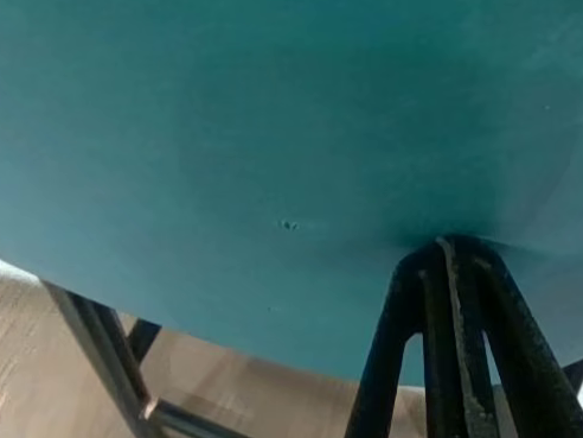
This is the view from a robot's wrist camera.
Operator: What's the depth of point (93, 421) in this frame?
Robot: About 85.0 cm
Operator: What's the depth of point (23, 389) in this frame?
Robot: About 88.6 cm
Operator: What's the depth of point (6, 392) in this frame?
Robot: About 88.9 cm
Operator: What's the depth of point (264, 389) in this frame?
Robot: About 83.0 cm
Operator: What's the depth of point (254, 394) in this frame?
Robot: About 82.9 cm
Operator: What's the depth of point (187, 375) in this frame?
Robot: About 85.6 cm
Operator: Check whether the distance from the camera to point (178, 388) exceeds 60 cm.
Robot: Yep
